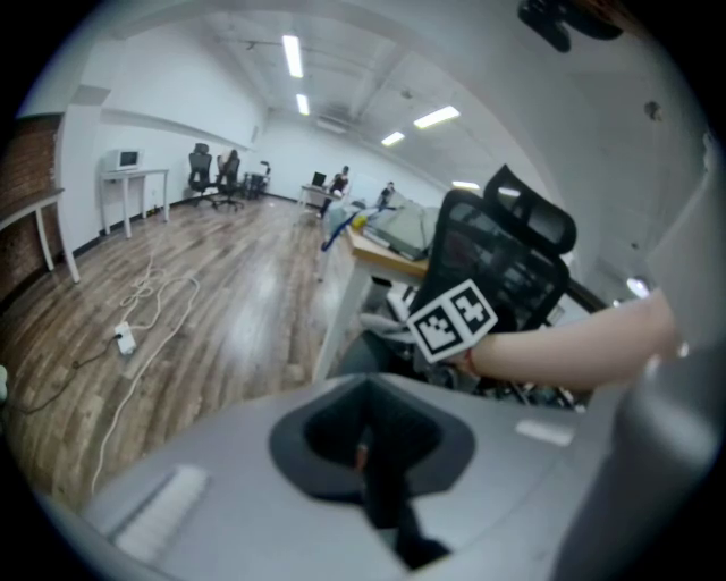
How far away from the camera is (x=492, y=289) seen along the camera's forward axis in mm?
422

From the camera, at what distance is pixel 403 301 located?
1.715m

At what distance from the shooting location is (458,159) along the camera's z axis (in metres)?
3.727

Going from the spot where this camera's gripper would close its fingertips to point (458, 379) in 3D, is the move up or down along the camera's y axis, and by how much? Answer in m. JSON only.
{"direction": "down", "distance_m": 0.080}

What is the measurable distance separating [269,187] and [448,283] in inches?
250.77

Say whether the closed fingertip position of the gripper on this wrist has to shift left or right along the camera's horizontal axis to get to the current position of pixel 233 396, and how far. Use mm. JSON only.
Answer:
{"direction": "left", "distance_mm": 593}

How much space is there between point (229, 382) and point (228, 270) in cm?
106.2

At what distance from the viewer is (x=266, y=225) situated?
2.539 m

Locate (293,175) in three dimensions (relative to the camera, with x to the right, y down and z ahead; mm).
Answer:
(-2248, -3723, 4612)

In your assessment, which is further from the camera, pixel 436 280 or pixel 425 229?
pixel 425 229

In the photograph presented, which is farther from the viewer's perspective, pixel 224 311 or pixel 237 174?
pixel 237 174

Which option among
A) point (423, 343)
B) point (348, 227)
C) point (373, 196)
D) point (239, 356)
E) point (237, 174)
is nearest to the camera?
point (423, 343)

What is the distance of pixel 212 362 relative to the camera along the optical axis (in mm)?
653

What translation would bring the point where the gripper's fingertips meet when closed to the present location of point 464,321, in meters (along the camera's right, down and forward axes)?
(0.104, -0.019, 0.061)

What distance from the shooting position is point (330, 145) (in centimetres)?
433.7

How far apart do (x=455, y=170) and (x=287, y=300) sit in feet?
20.155

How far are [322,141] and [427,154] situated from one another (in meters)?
3.264

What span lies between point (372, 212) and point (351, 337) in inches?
33.70

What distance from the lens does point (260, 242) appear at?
1942 millimetres

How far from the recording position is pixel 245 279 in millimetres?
1268

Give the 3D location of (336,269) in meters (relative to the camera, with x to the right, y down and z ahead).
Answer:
(-0.324, -0.260, 2.011)

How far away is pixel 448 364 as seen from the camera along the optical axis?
0.220m

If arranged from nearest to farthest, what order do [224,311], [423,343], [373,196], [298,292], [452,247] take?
[423,343] < [452,247] < [224,311] < [298,292] < [373,196]

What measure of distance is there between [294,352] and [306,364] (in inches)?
4.28

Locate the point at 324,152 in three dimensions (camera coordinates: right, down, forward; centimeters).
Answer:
(-120.7, -436.7, 441.4)

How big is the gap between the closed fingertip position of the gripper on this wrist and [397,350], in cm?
21.7

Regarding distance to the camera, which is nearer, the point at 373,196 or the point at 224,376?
the point at 224,376
